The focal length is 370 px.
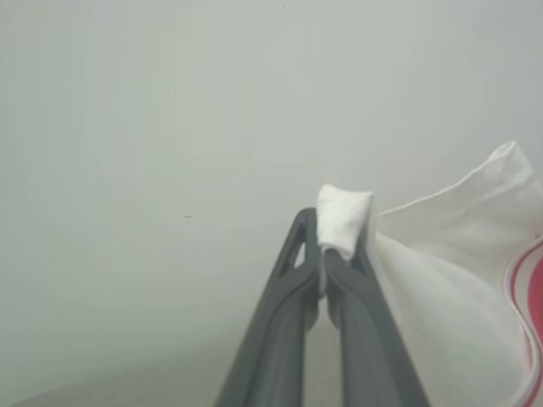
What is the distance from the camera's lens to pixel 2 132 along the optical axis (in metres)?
0.60

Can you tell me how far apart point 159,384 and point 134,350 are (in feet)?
0.67

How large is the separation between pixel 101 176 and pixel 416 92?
535 millimetres

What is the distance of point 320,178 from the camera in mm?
635

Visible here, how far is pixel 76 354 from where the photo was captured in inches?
27.48

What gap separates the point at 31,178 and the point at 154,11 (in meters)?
0.31

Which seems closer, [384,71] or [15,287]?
[384,71]

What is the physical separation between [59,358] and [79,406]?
0.732 feet

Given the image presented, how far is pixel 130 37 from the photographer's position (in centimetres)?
57.2

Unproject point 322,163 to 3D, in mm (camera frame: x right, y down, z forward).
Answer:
(87, -71, 630)

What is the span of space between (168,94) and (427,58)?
43.2 centimetres

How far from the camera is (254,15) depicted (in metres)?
0.57

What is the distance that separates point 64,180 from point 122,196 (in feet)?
0.28

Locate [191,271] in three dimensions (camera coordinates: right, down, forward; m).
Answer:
(-0.135, 0.117, 0.670)

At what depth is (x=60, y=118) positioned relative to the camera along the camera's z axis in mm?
596

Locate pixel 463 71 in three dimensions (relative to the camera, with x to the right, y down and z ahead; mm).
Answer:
(338, -236, 601)

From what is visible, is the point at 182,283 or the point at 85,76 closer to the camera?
the point at 85,76

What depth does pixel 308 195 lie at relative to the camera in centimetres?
64.3

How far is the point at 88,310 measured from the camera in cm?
67.8

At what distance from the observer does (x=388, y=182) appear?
2.114 feet
